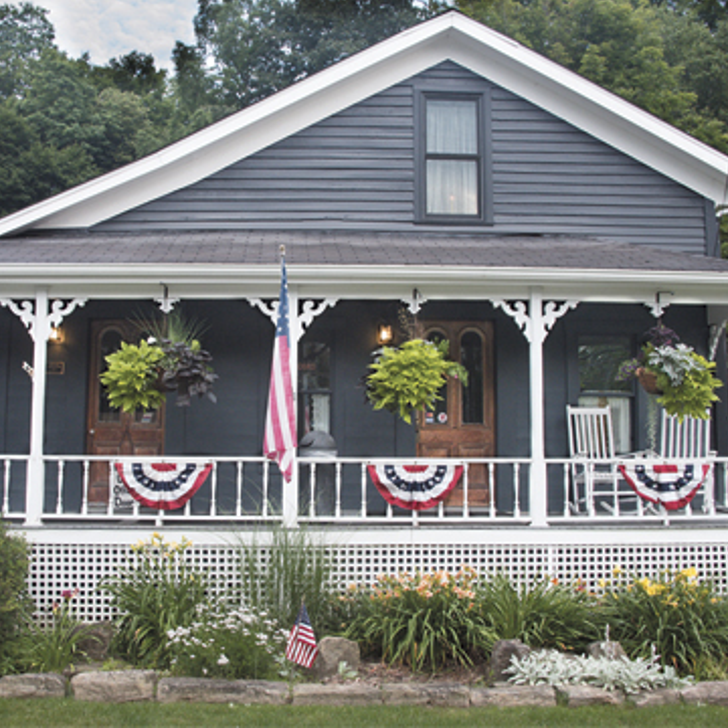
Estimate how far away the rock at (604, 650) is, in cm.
612.5
